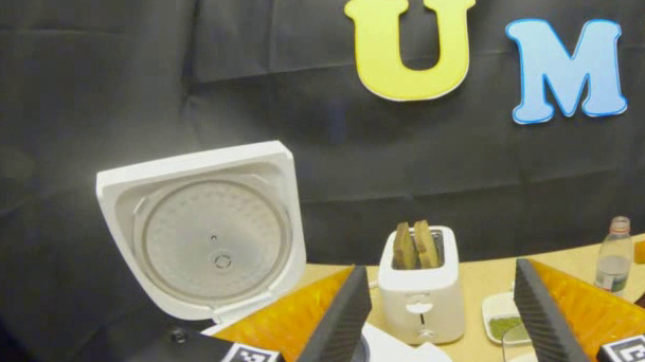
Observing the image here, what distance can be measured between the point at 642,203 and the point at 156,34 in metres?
1.564

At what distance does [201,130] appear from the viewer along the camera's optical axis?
1024 millimetres

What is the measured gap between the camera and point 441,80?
0.802 meters

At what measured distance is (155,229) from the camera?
37.2cm

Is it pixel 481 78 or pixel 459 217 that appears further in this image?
pixel 459 217

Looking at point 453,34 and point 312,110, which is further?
point 312,110

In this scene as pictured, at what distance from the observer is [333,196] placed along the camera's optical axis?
0.973 metres

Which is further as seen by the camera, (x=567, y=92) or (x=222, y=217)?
(x=567, y=92)

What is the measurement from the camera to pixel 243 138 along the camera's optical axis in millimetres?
992

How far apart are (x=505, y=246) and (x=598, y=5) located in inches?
34.32

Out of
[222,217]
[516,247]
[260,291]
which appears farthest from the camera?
[516,247]

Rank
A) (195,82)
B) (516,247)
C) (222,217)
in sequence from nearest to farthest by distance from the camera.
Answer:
1. (222,217)
2. (516,247)
3. (195,82)

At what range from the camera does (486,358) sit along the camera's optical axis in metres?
0.471

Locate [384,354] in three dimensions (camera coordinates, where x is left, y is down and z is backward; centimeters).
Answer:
(-5.5, 24.6, -36.6)

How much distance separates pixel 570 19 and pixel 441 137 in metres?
0.543

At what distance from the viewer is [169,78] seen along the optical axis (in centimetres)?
90.6

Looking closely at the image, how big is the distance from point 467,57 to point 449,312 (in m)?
0.700

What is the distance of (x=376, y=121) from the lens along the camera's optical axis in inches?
34.69

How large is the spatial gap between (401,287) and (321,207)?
51.0 cm

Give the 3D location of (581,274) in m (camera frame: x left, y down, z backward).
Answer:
(-0.560, 0.282, -0.585)

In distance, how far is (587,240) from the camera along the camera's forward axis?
78.2 cm

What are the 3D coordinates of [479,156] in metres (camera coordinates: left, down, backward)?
(-0.415, -0.069, -0.828)

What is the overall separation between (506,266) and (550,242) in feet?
0.759
